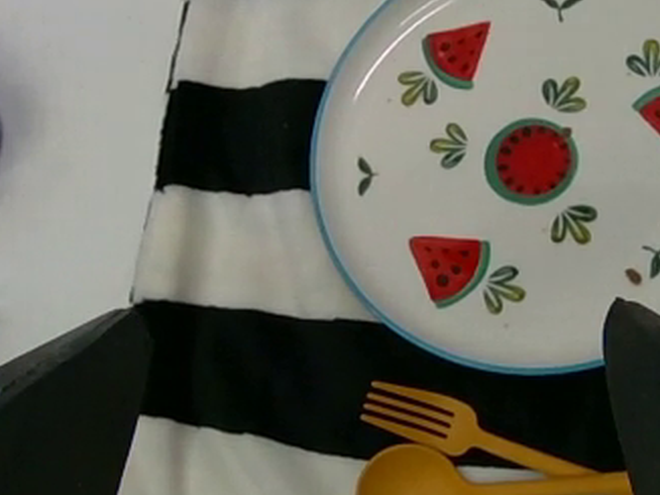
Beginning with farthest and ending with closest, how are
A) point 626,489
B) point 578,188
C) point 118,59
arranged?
point 118,59, point 578,188, point 626,489

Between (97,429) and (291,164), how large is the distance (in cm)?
27.1

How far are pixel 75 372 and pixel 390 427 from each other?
0.761 ft

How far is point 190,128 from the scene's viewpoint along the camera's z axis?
0.411 m

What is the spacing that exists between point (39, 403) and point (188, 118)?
31.6cm

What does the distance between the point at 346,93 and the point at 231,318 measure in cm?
12.0

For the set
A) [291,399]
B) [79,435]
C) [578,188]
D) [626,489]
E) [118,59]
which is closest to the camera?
[79,435]

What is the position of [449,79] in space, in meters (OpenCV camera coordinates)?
(0.057, -0.080, 0.374)

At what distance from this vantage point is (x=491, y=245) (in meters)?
0.347

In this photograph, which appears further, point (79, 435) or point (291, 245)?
point (291, 245)

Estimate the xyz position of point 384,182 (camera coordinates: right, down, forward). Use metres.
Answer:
(0.026, -0.030, 0.372)

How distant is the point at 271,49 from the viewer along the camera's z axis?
416mm

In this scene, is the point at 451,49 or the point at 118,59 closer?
the point at 451,49

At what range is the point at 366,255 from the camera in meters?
0.364

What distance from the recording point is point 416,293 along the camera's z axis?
35.2cm

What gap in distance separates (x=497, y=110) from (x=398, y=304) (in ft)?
0.330

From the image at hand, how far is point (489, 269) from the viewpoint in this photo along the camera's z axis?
1.131ft

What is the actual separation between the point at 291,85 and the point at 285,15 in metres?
0.043

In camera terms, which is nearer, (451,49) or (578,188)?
(578,188)

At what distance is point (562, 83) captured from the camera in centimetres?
35.4

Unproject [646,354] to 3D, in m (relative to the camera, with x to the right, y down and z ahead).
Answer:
(0.049, 0.017, 0.119)

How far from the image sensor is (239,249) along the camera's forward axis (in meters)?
0.393

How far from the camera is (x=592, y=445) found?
1.017ft
